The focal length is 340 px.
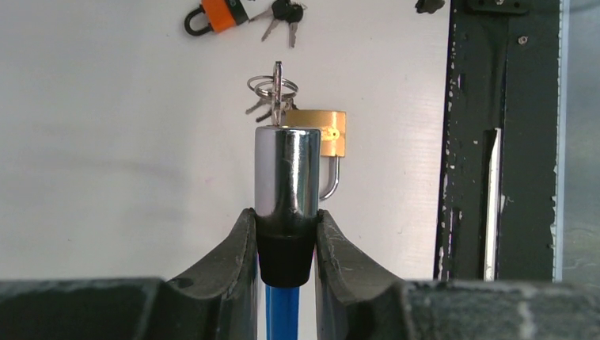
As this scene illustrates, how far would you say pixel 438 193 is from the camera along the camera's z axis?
1.243ft

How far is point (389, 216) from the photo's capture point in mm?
376

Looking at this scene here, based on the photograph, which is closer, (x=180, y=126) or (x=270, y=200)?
(x=270, y=200)

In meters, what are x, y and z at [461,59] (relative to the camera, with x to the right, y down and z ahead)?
(0.186, -0.127, 0.394)

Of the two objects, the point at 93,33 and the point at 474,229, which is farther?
the point at 93,33

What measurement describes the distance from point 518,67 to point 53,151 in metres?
0.545

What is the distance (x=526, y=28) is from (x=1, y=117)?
0.626 m

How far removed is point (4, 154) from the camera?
1.285 feet

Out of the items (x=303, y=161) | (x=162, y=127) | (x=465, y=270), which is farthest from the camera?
(x=162, y=127)

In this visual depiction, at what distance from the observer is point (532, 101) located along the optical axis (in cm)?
38.4

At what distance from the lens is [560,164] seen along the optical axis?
37.7cm

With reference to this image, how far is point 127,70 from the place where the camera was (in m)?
0.401

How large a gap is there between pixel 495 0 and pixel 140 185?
1.507 ft

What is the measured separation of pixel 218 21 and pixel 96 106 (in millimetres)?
175

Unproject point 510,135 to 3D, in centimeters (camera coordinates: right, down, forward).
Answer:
(23.3, -3.8, 38.0)

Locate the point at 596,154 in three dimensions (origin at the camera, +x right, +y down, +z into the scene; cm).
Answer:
(32.5, -1.7, 37.7)

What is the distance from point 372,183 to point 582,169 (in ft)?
0.754

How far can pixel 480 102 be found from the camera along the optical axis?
388mm

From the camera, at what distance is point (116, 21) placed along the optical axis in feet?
1.342

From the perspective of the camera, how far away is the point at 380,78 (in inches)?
15.54

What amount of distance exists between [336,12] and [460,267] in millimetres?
322

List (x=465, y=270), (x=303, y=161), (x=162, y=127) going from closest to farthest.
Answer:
(x=303, y=161) < (x=465, y=270) < (x=162, y=127)

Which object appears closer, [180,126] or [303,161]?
[303,161]
